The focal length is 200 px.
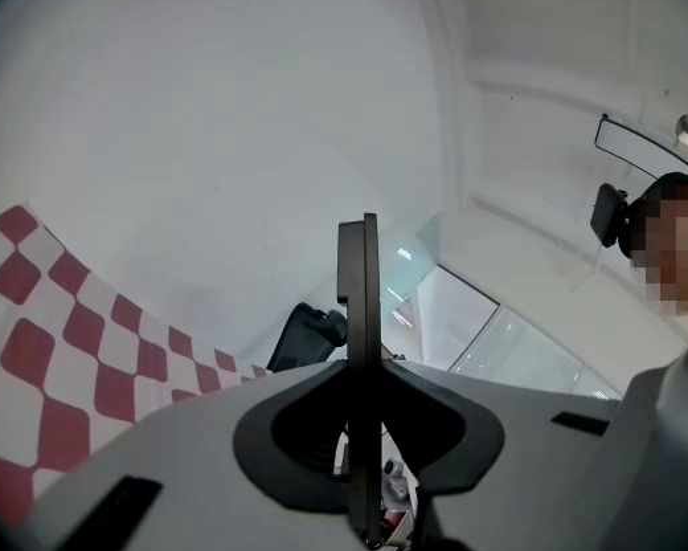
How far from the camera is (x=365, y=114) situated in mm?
898

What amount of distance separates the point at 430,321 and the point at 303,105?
3671 mm

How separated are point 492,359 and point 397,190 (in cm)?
186.9

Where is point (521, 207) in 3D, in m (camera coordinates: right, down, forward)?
(2.249, -0.848, 1.878)

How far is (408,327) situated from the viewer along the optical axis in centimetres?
442.4

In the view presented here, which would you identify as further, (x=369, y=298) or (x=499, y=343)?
(x=499, y=343)

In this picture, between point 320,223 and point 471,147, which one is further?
point 471,147

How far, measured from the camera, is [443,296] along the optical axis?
2.69 metres

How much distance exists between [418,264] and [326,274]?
1145 millimetres

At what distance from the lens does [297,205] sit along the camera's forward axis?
1023 mm

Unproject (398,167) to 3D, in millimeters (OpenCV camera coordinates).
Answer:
(374, -755, 1241)

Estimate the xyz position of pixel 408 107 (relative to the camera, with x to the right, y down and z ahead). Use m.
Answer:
(0.390, -1.074, 0.989)

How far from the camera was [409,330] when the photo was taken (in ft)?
14.51

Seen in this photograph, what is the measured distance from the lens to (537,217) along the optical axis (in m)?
1.77

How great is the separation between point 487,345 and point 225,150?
2521 millimetres

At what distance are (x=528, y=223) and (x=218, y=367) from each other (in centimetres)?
321.0

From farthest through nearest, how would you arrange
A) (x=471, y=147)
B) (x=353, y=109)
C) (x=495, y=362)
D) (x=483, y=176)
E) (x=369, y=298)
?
(x=483, y=176) → (x=471, y=147) → (x=495, y=362) → (x=353, y=109) → (x=369, y=298)

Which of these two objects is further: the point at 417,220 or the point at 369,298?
the point at 417,220

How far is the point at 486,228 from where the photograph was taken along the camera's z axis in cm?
228.8

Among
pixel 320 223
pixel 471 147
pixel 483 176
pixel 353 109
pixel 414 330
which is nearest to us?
pixel 353 109

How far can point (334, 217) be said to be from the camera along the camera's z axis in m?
1.20

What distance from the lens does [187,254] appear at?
2.724 ft

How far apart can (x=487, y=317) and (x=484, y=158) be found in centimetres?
197.8
